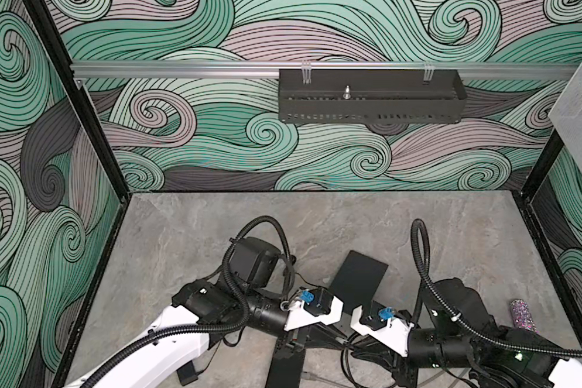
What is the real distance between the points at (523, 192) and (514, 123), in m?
0.253
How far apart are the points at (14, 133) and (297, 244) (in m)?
0.663
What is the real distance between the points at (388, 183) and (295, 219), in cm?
30.5
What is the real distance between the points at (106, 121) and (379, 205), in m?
0.767
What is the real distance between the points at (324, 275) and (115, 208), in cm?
66.7
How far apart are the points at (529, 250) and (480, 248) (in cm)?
12.6
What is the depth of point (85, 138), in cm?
109.1
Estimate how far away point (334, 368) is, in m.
0.905
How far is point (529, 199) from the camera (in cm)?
128.6
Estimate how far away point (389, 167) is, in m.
1.235
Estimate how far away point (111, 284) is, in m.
1.040
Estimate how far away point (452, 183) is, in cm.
127.7
